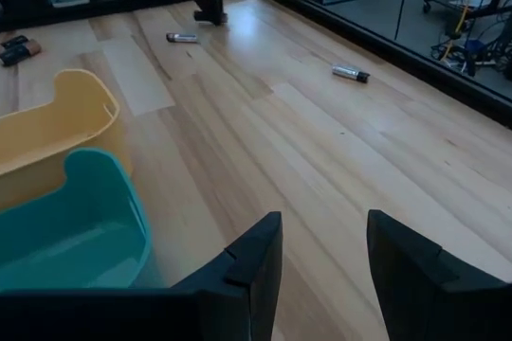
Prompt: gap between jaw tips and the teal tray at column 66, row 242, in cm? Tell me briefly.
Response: Straight-line range from the fingertips to the teal tray at column 66, row 242: 17.3 cm.

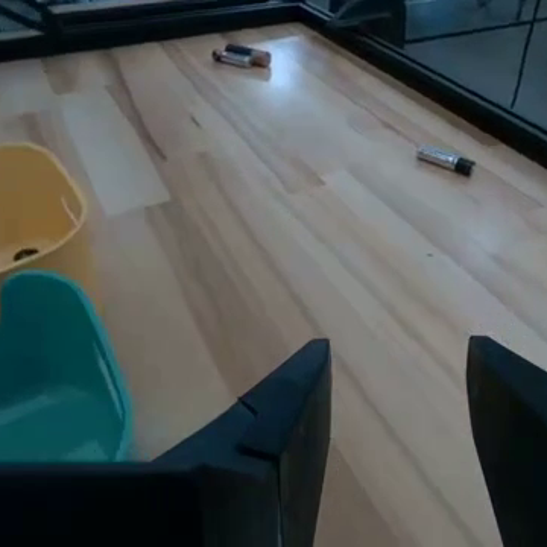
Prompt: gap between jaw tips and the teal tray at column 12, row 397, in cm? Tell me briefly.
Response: Straight-line range from the fingertips to the teal tray at column 12, row 397: 17.0 cm.

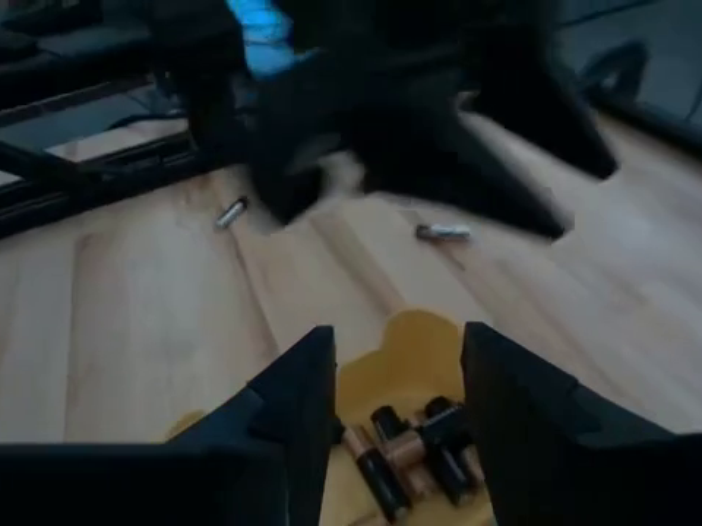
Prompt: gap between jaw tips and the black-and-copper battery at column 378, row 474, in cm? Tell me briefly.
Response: Straight-line range from the fingertips to the black-and-copper battery at column 378, row 474: 14.8 cm.

